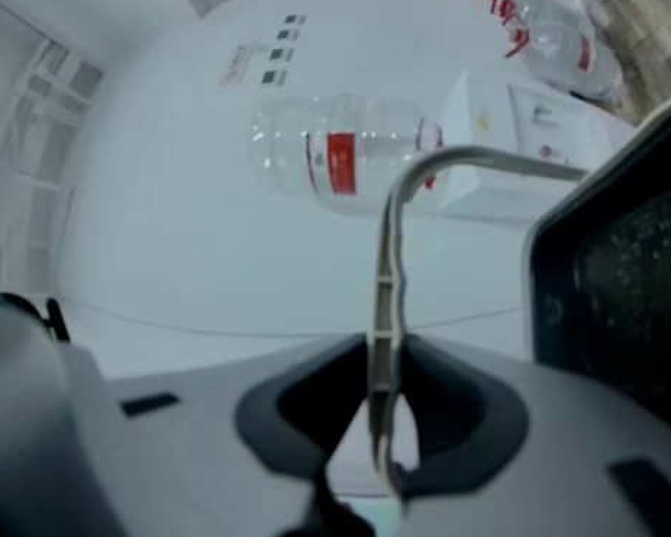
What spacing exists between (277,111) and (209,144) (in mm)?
473

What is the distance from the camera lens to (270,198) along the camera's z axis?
0.663 m

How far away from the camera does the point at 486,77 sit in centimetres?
27.3

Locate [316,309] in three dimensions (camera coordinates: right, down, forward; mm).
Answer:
(-55, 120, 646)

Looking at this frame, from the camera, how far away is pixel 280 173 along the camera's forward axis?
44.6 cm

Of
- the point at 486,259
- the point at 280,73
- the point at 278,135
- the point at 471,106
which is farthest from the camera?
the point at 280,73

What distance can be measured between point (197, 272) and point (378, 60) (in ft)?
3.270

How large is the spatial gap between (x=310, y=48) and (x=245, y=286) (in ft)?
3.052

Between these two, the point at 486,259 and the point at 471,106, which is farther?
the point at 486,259

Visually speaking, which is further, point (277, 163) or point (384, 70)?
point (384, 70)

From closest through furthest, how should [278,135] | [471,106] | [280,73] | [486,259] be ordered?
[471,106], [278,135], [486,259], [280,73]

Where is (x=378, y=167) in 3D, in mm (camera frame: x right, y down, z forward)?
(86, -208, 414)

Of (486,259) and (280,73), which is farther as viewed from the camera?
(280,73)

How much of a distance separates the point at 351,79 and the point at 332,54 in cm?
16.6

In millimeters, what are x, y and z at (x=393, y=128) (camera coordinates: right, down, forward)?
(108, -277, 367)

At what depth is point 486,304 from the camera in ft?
1.840

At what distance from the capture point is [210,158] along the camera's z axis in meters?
0.701

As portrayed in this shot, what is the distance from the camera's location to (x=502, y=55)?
47.8cm

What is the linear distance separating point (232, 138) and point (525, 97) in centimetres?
89.2

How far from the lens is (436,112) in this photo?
0.558 metres

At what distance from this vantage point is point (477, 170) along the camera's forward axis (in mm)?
298

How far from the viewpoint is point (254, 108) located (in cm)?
66.9

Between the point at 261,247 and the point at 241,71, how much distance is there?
29.47 inches
